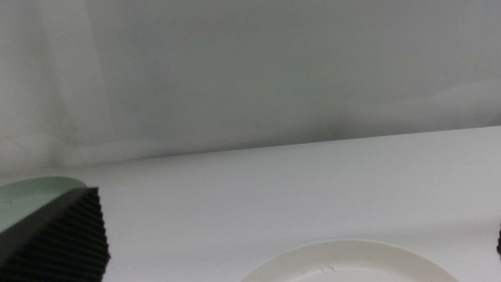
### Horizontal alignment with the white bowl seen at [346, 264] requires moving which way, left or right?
right

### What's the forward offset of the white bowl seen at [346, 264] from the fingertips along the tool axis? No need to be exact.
22 cm

